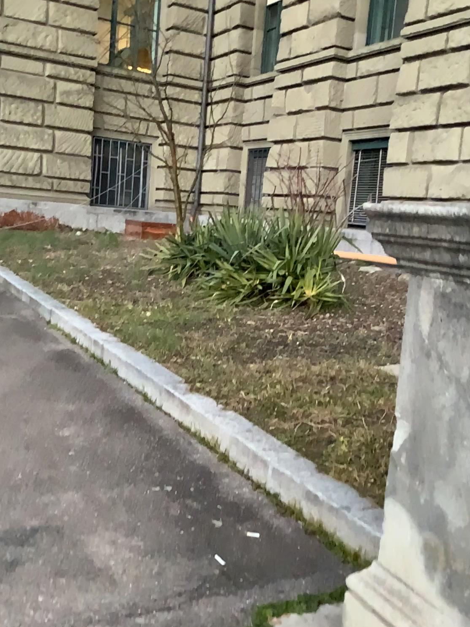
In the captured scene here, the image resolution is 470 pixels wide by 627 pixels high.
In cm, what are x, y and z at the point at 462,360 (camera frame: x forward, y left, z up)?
(142, -48, -10)

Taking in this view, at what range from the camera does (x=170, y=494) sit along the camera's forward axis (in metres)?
2.42

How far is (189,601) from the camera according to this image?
1.78 meters

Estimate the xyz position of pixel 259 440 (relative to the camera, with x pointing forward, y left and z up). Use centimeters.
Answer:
(268, -10, -50)

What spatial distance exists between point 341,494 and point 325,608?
0.51 m

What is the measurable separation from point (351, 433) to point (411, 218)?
55.4 inches

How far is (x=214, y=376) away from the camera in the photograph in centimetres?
349

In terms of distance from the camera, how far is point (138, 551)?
202cm

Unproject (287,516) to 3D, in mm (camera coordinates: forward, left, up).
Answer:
(2434, -188, -723)

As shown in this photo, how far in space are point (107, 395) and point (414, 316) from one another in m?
2.25

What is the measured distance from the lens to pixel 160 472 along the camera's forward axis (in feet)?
8.54

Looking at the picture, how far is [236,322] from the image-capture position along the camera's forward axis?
189 inches

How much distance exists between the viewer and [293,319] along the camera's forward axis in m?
4.87

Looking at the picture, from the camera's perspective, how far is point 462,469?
1.42 metres

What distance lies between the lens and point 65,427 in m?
2.98

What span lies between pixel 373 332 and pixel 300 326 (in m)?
0.51
